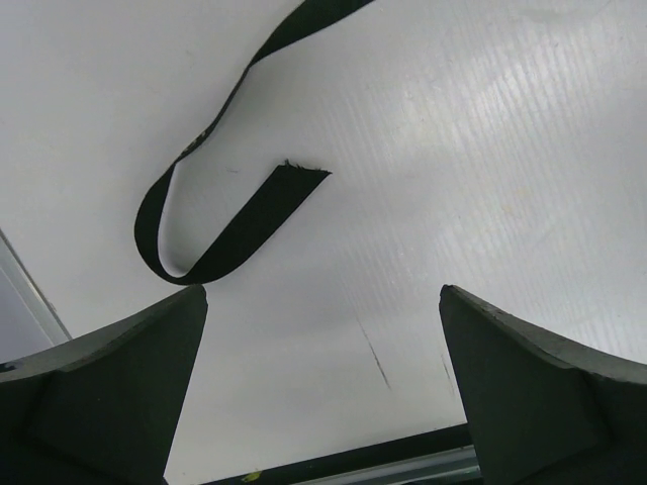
left/right distance from the fingertips to the black ribbon at (290, 184)
Measure in centimeters. -> Left: 1.9 cm.
The black ribbon at (290, 184) — depth, in centimeters? -> 23.3 cm.
